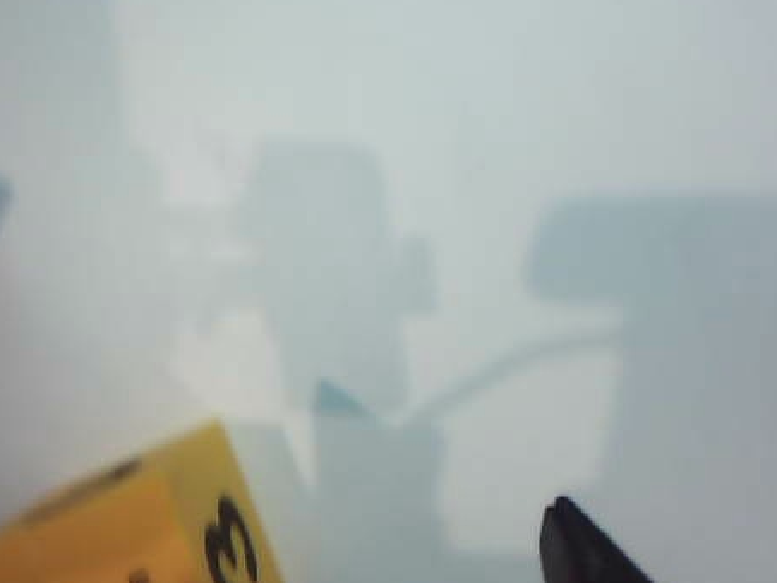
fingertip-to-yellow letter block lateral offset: left 1 inch
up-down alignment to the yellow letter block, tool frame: down 2 inches
